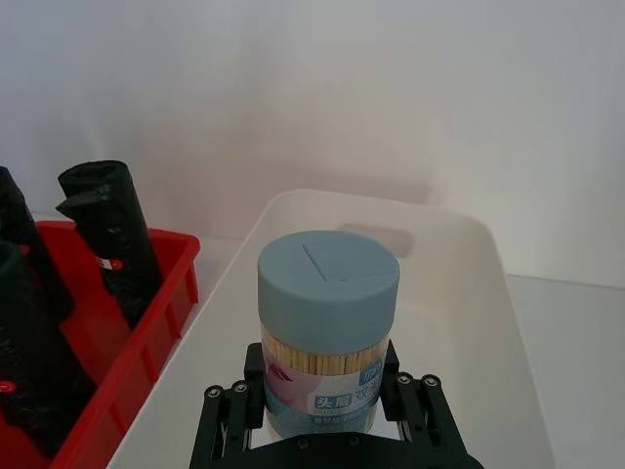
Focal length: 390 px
The light blue lid at (328,283) is approximately 41mm in width.
The light blue lid at (328,283) lies at roughly 108mm from the camera.
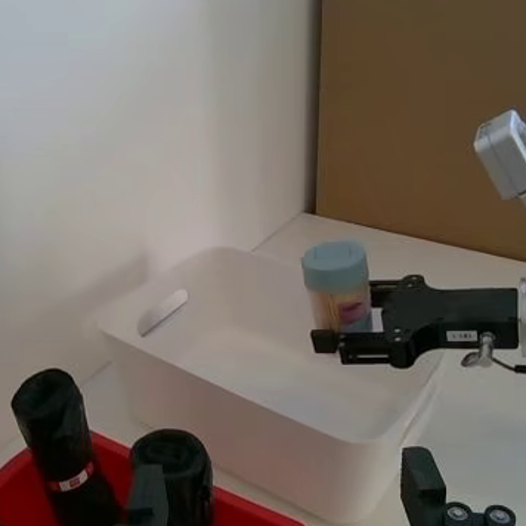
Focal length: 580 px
The small white sticker at (466,336) lies at roughly 410mm from the camera.
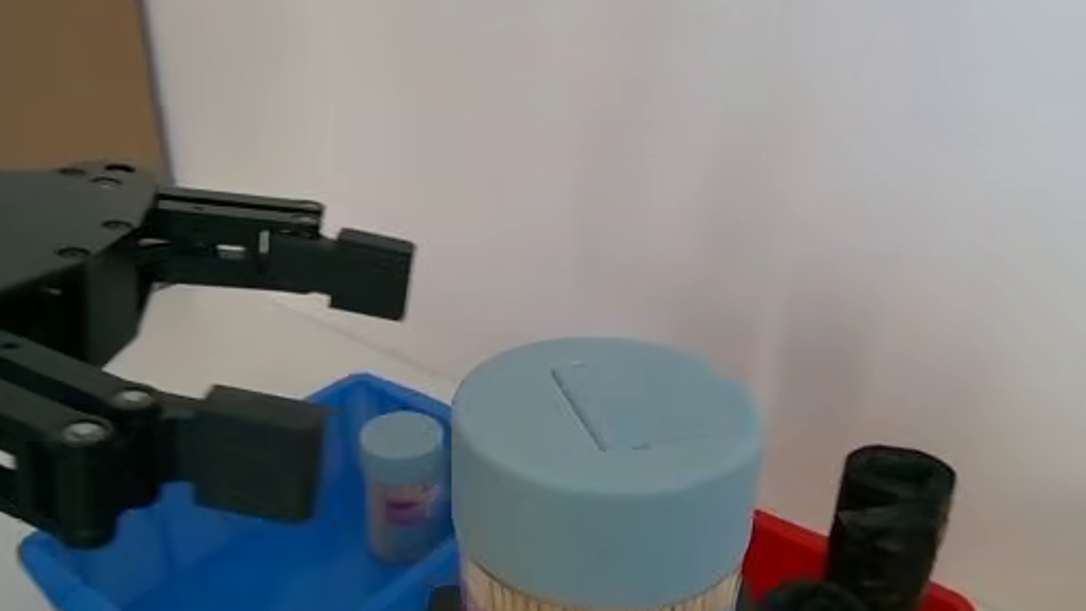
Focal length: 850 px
The light blue lid at (607,455) lies at roughly 110mm from the camera.
